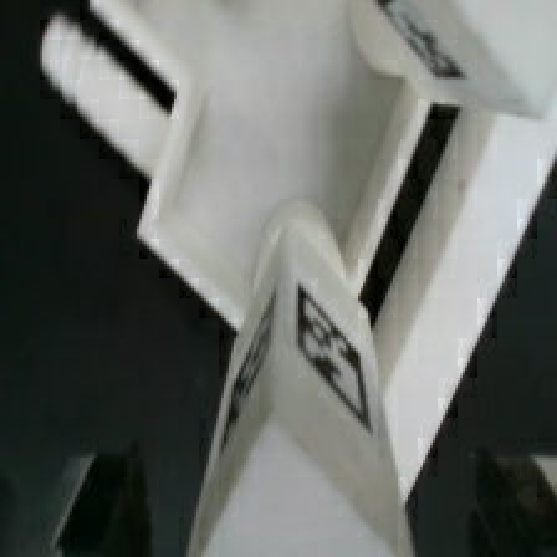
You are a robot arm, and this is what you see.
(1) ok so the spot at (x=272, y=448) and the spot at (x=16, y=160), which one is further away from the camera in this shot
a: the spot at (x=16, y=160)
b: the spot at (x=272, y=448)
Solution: a
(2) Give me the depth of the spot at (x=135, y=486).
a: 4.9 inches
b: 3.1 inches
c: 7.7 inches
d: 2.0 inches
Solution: b
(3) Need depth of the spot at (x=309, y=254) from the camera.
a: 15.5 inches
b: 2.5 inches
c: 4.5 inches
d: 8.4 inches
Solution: c
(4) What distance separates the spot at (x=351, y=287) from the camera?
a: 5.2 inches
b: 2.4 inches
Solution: a
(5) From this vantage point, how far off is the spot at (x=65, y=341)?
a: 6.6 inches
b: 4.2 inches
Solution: a
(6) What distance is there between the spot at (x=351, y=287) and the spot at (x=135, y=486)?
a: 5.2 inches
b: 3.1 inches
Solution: b
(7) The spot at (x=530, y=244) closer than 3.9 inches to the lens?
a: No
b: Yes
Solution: a
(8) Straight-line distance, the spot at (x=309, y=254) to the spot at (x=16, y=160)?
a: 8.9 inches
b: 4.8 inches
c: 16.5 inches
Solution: b
